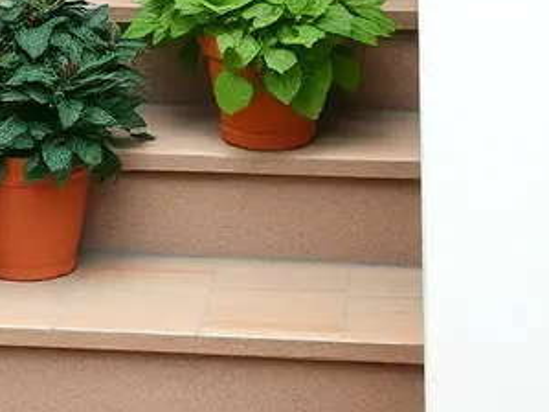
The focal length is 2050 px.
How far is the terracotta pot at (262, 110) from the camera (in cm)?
351.2
